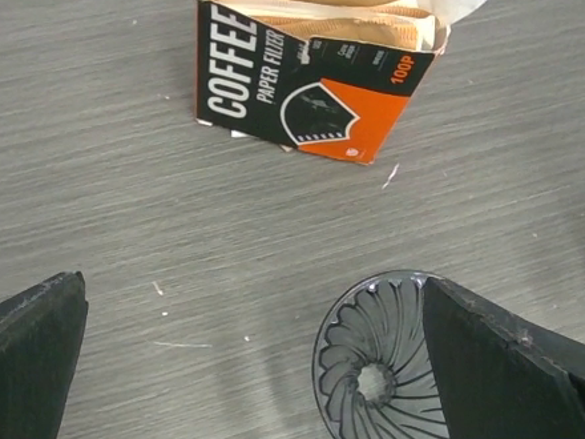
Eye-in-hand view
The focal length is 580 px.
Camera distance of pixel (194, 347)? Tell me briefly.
That's 0.367 m.
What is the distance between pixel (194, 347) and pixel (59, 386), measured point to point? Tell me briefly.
Straight line: 0.243 m.
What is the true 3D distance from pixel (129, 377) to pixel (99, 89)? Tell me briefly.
Estimated: 0.210 m.
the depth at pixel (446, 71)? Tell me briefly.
That's 0.471 m.
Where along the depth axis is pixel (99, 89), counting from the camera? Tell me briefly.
0.420 m or so.
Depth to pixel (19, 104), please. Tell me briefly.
It's roughly 0.406 m from the lens.
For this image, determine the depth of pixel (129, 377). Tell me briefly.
Close to 0.355 m.
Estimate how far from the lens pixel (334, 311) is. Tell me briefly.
Approximately 0.303 m.
